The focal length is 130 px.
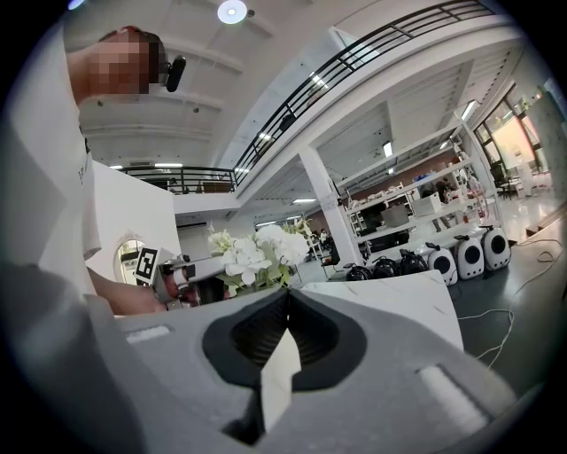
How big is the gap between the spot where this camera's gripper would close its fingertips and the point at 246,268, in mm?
85

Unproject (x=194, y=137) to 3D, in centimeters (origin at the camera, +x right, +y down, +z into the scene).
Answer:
(-381.5, -358.7, 440.0)

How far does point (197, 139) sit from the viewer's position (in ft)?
14.921

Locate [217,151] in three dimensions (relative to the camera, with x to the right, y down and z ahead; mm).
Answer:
(-2719, -2888, 4625)

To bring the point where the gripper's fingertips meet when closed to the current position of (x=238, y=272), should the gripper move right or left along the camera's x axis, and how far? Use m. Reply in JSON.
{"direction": "left", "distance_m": 0.059}

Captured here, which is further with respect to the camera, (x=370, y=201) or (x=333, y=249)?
(x=333, y=249)

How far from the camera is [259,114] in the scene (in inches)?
177.79

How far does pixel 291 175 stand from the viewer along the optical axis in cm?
330.1

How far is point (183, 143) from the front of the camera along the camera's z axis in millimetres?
4371

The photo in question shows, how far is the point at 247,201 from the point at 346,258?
2.760 metres

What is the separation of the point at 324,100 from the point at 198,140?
5.595 m

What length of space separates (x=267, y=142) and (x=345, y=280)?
3.786m

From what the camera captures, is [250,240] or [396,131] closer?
[250,240]

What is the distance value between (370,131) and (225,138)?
4505 millimetres

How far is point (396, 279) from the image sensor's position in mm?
464

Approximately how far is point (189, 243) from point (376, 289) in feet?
14.746

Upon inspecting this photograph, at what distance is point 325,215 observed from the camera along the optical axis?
194.2 cm

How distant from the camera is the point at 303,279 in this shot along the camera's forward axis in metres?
3.985

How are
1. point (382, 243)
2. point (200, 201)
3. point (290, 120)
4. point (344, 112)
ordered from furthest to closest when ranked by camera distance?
point (200, 201), point (290, 120), point (382, 243), point (344, 112)

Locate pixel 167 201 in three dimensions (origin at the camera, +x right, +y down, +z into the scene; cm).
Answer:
(-141.5, -26.4, 129.5)

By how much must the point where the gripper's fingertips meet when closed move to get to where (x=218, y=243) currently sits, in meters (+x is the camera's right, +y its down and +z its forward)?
(-0.109, -0.019, 0.109)

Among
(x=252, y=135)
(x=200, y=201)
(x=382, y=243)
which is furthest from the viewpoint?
(x=252, y=135)

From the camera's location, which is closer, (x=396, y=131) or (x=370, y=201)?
(x=370, y=201)

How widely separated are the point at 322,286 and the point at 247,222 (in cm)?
466.1

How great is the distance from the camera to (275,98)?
3950mm

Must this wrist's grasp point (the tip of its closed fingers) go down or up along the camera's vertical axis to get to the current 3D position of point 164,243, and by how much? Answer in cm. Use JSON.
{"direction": "down", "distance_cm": 15.9}

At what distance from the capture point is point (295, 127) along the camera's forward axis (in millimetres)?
1939
